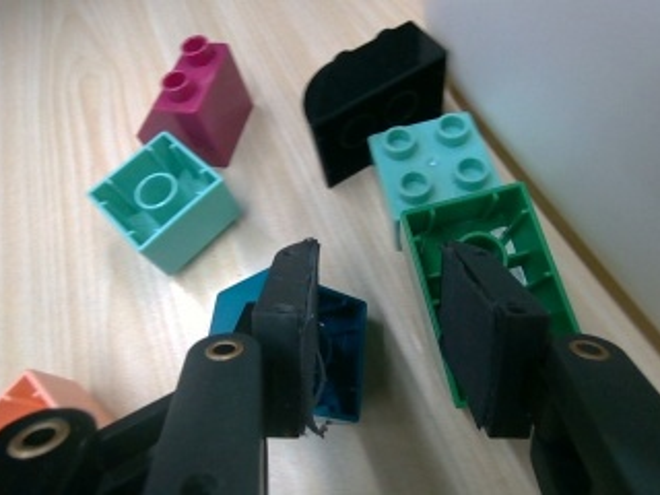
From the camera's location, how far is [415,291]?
0.132 m

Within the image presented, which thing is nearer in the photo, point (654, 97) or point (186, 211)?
point (654, 97)

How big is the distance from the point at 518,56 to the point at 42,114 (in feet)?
0.629

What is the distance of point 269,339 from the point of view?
0.239 feet

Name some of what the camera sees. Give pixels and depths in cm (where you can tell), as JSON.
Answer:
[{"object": "black brick", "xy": [374, 97], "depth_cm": 13.1}, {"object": "magenta brick", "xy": [199, 106], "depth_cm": 14.1}, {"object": "dark teal brick", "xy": [339, 351], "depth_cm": 10.7}, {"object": "hollow mint brick", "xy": [161, 201], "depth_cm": 14.4}, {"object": "green brick", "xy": [432, 236]}]

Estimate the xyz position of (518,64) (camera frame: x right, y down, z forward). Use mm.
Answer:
(46, -45, 108)

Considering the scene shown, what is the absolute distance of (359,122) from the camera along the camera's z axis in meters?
0.137

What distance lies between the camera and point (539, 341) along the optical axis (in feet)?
0.222

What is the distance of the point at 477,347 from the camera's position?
7.5 cm

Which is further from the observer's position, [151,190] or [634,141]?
[151,190]

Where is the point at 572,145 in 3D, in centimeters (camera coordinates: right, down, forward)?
(5.7, -2.4, 10.3)

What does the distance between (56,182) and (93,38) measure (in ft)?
0.279

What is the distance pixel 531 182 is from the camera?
14.0 centimetres

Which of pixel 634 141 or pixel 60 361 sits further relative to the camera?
pixel 60 361

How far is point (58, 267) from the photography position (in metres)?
0.157

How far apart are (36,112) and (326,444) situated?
186 mm

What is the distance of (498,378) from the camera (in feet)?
0.231

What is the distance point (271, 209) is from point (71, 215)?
0.076 m
